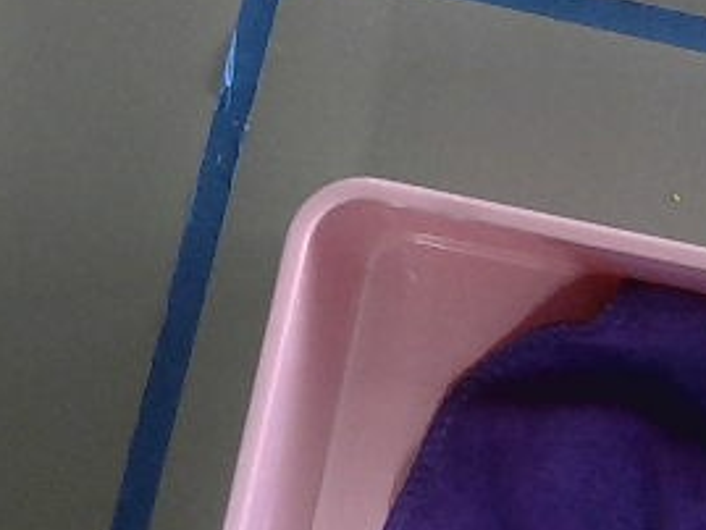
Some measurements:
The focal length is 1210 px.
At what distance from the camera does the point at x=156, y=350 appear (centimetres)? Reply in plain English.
In camera coordinates, the point at x=156, y=350 has a depth of 35.3 centimetres.
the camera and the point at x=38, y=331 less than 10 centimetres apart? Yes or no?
No.
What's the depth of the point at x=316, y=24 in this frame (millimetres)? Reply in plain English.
The range from the camera to the point at x=316, y=24 is 347 millimetres.
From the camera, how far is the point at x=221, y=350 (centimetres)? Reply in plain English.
The depth of the point at x=221, y=350 is 35.1 centimetres.
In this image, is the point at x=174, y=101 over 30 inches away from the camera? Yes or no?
No.
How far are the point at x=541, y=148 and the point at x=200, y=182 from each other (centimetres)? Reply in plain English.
Measured point to point, the point at x=541, y=148 and the point at x=200, y=182 are 9.7 centimetres apart.
